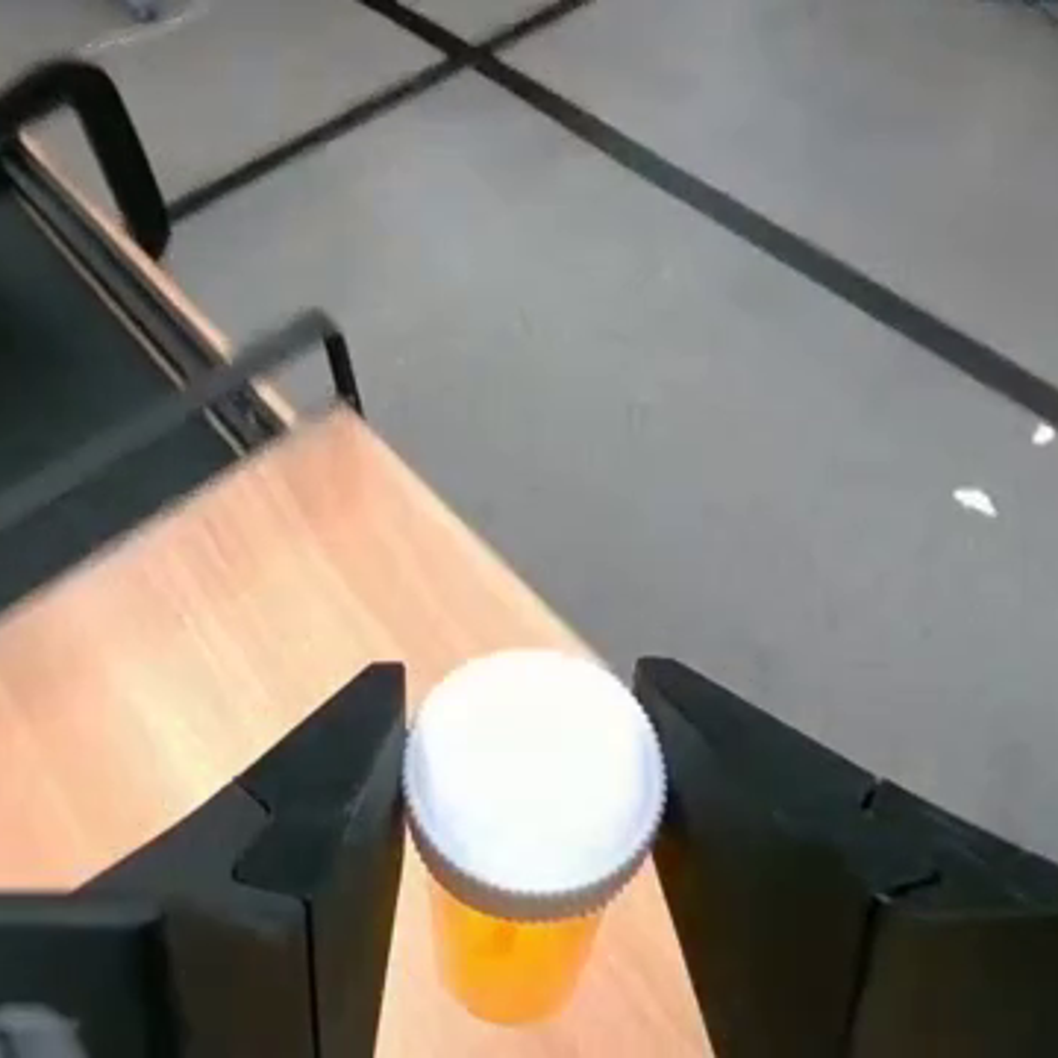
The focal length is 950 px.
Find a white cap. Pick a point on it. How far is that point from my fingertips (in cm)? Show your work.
Where the fingertips would meet: pixel (517, 695), depth ~ 10.9 cm
White cap: pixel (533, 780), depth ~ 9.6 cm
Ahead = object depth - fingertip depth = 9.6 - 10.9 = -1.3 cm
Right of the fingertips ~ 0.0 cm
Down from the fingertips ~ 0.6 cm
Total distance = sqrt(ahead**2 + right**2 + down**2) = sqrt((-1.3)**2 + 0.0**2 + 0.6**2) = 1.4 cm
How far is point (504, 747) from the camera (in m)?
0.10
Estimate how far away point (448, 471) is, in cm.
151.5
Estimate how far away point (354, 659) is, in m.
0.22
